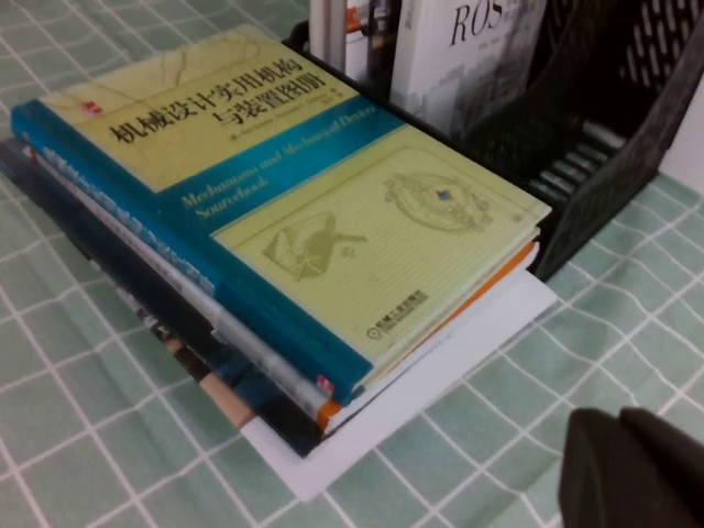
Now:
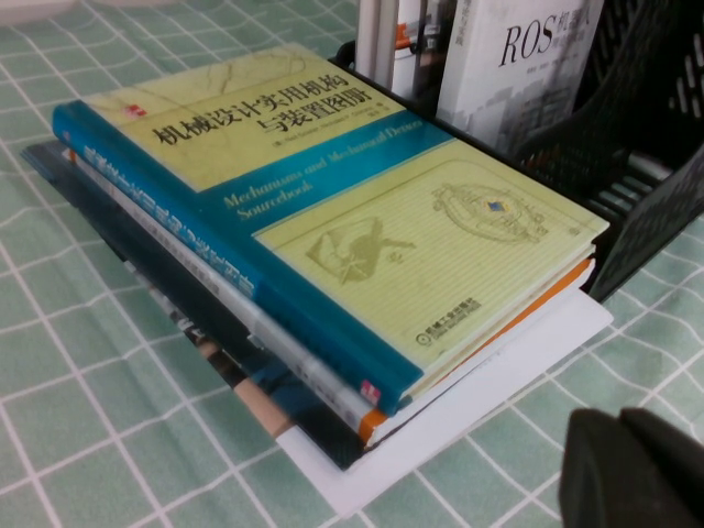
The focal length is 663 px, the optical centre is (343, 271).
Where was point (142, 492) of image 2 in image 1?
[118, 480]
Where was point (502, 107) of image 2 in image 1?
[455, 84]
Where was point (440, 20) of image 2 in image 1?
[389, 2]
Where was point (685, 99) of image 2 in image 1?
[635, 67]
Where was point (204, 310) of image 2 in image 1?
[168, 307]
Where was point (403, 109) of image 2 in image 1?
[356, 94]
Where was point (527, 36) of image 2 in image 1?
[476, 14]
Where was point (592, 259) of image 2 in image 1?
[536, 242]
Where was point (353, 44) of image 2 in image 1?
[306, 26]
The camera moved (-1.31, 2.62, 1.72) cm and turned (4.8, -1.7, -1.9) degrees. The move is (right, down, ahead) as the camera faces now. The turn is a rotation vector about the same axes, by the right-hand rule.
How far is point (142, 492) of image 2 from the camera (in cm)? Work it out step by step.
In image 1: (118, 480)
Lens distortion: small
Without the rotation = (118, 480) rotated by (-4.8, 1.7, 1.9) degrees = (125, 533)
Shift in y = 533 - 492 = 41 px
Pixels from centre = 533 - 271 = 262 px
Depth = (focal length * move down - pixels from centre * move ahead) / shift = (663 * 2.62 - 262 * 1.72) / 41 = (1737.06 - 450.64) / 41 = 1286.42 / 41 = 31.4 cm
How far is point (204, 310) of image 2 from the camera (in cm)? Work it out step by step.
In image 1: (168, 307)
Lens distortion: small
Without the rotation = (168, 307) rotated by (-4.8, 1.7, 1.9) degrees = (186, 357)
Shift in y = 357 - 310 = 47 px
Pixels from centre = 357 - 271 = 86 px
Depth = (focal length * move down - pixels from centre * move ahead) / shift = (663 * 2.62 - 86 * 1.72) / 47 = (1737.06 - 147.92) / 47 = 1589.14 / 47 = 33.8 cm
